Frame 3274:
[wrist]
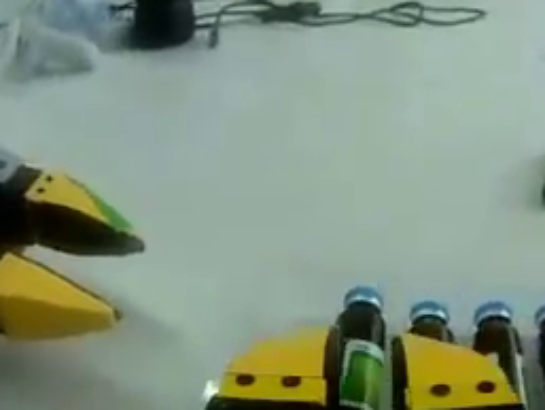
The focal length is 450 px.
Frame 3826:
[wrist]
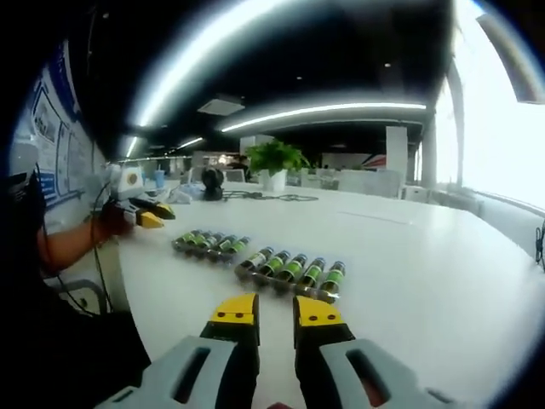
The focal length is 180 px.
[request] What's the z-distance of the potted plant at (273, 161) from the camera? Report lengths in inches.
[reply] 38.5 inches
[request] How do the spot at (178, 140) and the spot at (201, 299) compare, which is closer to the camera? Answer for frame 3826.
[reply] the spot at (201, 299)
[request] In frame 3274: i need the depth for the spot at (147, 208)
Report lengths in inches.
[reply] 10.0 inches
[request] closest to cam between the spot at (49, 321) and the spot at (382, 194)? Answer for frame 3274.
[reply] the spot at (49, 321)
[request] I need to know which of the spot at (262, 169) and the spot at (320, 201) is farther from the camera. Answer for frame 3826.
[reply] the spot at (262, 169)
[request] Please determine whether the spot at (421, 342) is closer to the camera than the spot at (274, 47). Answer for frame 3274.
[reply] yes
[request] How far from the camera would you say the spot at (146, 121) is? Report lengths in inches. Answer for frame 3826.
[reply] 151.9 inches
